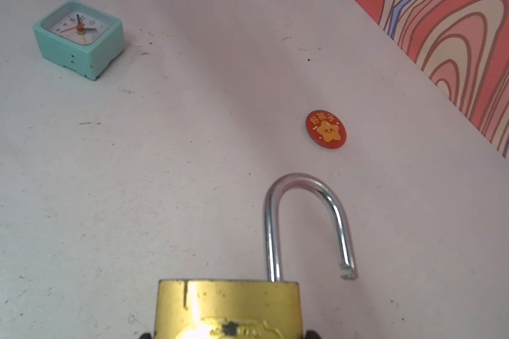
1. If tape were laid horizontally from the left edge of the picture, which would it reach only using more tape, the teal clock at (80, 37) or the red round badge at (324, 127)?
the red round badge
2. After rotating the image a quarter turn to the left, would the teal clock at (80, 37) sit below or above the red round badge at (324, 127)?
below
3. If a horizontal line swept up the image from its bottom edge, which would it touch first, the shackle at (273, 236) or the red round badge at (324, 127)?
the shackle
